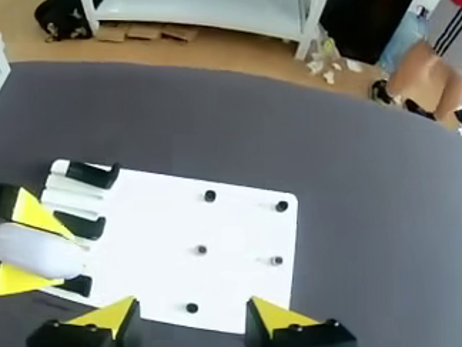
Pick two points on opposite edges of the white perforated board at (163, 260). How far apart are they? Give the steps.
Real size ≈ 15.7 cm
Edges: (155, 320), (176, 177)
Apparent size = √((176 - 155)² + (320 - 177)²) = 145 px
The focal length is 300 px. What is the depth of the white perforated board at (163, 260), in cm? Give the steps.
Depth = focal length · real size / apparent size = 300 · 15.7 / 145 = 32.5 cm
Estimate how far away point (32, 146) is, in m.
0.361
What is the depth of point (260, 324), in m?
0.093
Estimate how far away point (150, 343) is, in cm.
28.1
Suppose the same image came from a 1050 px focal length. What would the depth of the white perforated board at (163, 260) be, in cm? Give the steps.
Depth = focal length · real size / apparent size = 1050 · 15.7 / 145 = 113.7 cm
